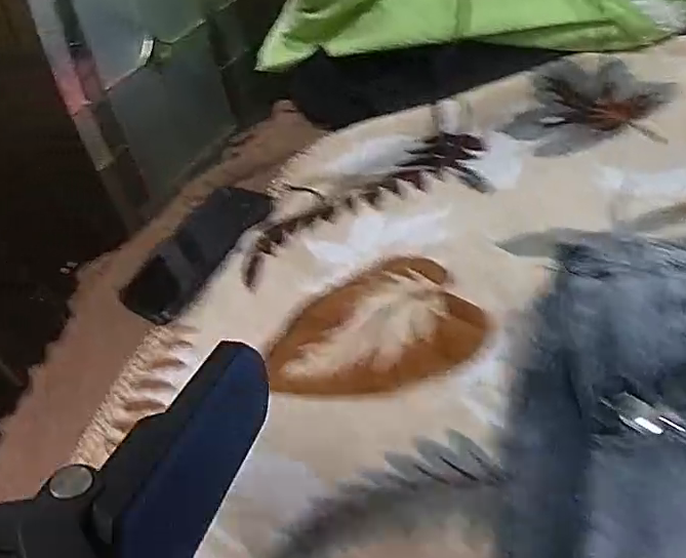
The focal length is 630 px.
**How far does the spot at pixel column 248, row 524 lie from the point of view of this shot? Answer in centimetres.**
34.2 cm

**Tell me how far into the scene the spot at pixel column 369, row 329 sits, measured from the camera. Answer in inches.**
16.2 in

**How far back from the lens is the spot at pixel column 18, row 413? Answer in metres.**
0.450 m

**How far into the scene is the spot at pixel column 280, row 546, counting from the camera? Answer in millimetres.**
331 mm

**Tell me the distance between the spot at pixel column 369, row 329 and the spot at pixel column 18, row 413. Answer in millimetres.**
296 mm

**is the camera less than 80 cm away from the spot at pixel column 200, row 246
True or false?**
true

